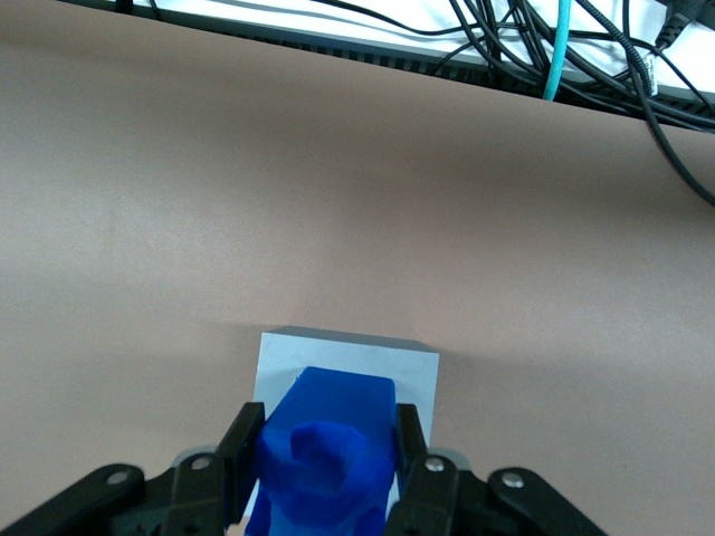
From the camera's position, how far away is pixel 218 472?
0.341ft

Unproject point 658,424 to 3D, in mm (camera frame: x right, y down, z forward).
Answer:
(207, 110, 298)

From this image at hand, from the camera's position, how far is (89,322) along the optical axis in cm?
29.1

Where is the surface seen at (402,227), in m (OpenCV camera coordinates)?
(0.028, -0.029, 0.301)

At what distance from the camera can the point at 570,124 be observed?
0.308 meters

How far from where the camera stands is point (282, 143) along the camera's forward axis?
0.302m

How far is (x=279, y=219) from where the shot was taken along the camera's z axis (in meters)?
0.299

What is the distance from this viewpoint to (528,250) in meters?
0.303

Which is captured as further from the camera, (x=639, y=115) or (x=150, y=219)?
(x=639, y=115)

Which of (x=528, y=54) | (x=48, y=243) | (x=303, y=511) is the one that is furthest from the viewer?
(x=528, y=54)

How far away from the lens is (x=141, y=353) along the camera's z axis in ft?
0.954

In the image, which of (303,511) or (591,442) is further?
(591,442)

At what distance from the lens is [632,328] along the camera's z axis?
30.2 cm

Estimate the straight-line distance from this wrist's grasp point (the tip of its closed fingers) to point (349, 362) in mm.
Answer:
64

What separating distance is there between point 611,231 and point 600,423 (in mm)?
135

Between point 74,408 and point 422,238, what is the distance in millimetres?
263

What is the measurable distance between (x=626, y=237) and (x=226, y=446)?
302 millimetres

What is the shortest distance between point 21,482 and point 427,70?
40.4cm

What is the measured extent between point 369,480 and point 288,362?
0.102m

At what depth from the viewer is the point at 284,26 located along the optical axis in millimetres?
307

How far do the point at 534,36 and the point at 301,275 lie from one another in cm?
23.8

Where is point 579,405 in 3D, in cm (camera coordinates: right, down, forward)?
(15.1, 9.6, 29.8)

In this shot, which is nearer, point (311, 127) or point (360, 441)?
point (360, 441)

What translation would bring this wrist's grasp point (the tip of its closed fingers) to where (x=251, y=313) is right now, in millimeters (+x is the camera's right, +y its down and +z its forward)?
(-66, -23, 140)

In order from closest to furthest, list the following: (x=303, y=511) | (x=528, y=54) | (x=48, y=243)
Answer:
(x=303, y=511)
(x=48, y=243)
(x=528, y=54)

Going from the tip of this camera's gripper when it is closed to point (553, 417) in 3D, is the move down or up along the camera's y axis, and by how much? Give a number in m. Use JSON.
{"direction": "down", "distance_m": 0.050}

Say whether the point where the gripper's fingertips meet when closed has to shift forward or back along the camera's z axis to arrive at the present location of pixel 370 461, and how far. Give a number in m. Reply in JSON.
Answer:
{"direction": "back", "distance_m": 0.028}
